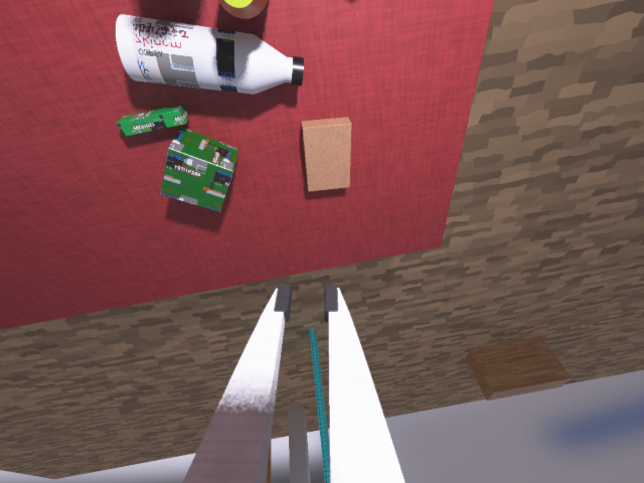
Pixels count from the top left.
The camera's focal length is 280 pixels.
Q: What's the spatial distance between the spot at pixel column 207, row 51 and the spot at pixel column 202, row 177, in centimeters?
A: 14.4cm.
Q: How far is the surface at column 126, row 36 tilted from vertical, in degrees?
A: 59 degrees.
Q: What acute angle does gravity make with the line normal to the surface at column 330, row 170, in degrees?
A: 0 degrees.
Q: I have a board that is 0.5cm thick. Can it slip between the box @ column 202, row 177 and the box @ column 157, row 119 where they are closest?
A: Yes.
